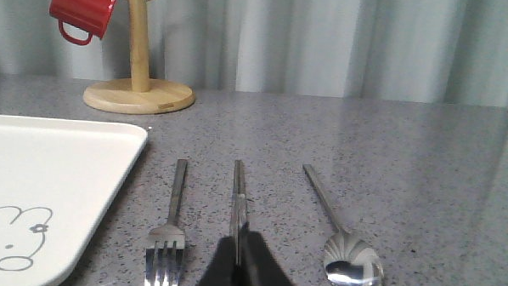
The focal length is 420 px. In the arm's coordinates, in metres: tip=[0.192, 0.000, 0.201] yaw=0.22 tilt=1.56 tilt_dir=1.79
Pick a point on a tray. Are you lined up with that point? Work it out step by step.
Tray: at (44, 178)
Going straight down, the gripper lands: below the picture
Offset right in the picture ≈ -0.162 m
Offset up in the picture ≈ 0.222 m
Picture right, in the arm's axes = (cos(yaw), sin(yaw)) = (cos(0.22), sin(0.22)) = (0.976, 0.218)
Picture up, in the arm's axes = (-sin(yaw), cos(yaw)) = (-0.218, 0.976)
Move = offset right × picture right + offset up × picture up = -0.162 × (0.976, 0.218) + 0.222 × (-0.218, 0.976) = (-0.207, 0.181) m
Goal = tip + move = (0.192, 0.000) + (-0.207, 0.181) = (-0.015, 0.181) m
Distance to move = √((-0.207)² + 0.181²) = 0.275 m
Lined up (within 0.02 m)? 0.275 ≥ 0.02, so no
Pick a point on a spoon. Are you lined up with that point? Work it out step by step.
Spoon: at (352, 265)
Going straight down, the gripper lands: below the picture
Offset right in the picture ≈ 0.071 m
Offset up in the picture ≈ 0.119 m
Picture right, in the arm's axes = (cos(yaw), sin(yaw)) = (cos(0.22), sin(0.22)) = (0.976, 0.218)
Picture up, in the arm's axes = (-sin(yaw), cos(yaw)) = (-0.218, 0.976)
Move = offset right × picture right + offset up × picture up = 0.071 × (0.976, 0.218) + 0.119 × (-0.218, 0.976) = (0.043, 0.132) m
Goal = tip + move = (0.192, 0.000) + (0.043, 0.132) = (0.235, 0.132) m
Distance to move = √(0.043² + 0.132²) = 0.139 m
Lined up (within 0.02 m)? 0.139 ≥ 0.02, so no
